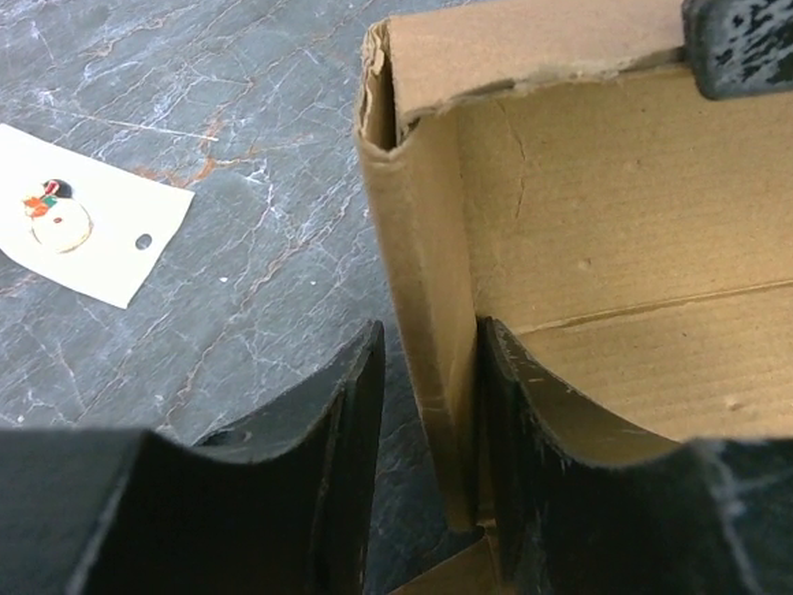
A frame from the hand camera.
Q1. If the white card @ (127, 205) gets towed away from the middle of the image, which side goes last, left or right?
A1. right

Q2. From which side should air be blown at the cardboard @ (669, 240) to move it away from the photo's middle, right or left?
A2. left

